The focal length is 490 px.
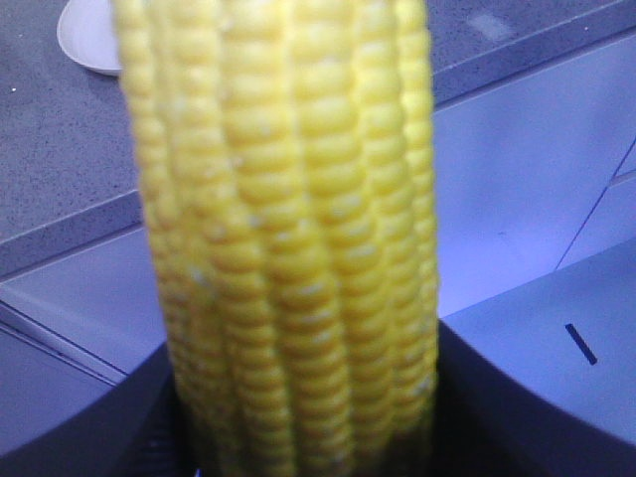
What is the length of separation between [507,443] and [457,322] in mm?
1178

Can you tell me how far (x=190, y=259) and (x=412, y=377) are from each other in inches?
1.56

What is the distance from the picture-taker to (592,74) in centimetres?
60.0

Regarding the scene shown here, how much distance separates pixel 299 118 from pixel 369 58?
0.013m

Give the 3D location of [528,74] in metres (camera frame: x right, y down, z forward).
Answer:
(0.252, -0.162, 0.559)

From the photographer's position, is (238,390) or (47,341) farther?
(47,341)

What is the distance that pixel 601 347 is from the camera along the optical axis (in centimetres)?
110.3

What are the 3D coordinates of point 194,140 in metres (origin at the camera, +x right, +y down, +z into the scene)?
(-0.015, -0.011, 0.068)

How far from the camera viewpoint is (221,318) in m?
0.074

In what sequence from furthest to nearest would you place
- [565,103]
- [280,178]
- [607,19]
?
[565,103] → [607,19] → [280,178]

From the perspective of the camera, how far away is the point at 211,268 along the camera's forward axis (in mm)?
72

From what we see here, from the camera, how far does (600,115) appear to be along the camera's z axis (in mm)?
682

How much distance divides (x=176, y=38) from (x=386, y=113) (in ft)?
0.097

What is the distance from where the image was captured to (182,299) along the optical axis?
0.254 feet

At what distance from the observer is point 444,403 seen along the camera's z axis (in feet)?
0.267

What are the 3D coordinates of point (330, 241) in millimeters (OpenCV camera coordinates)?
(3, 3, 67)

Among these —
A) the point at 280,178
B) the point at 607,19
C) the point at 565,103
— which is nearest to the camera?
the point at 280,178

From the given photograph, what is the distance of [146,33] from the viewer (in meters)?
0.068

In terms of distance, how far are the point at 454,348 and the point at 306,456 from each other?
3.1cm

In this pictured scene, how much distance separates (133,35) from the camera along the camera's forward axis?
69 millimetres

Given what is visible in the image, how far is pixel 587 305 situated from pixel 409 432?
124.8 centimetres

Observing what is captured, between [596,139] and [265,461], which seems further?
[596,139]
